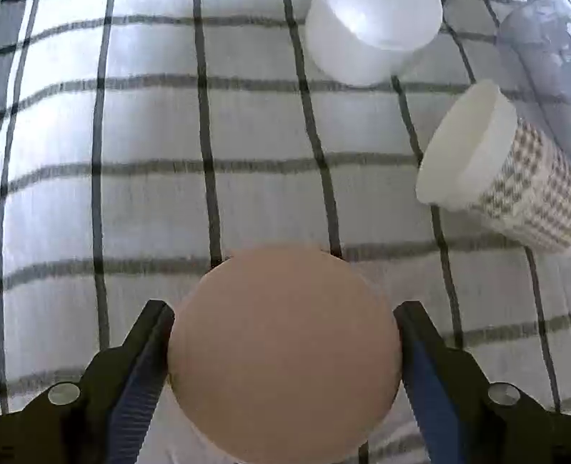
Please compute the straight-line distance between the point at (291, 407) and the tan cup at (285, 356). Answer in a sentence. I get 0.5 inches.
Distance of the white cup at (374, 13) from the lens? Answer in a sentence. The white cup at (374, 13) sits about 7.6 inches away.
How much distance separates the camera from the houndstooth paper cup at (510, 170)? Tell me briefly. Depth: 7.0 inches.
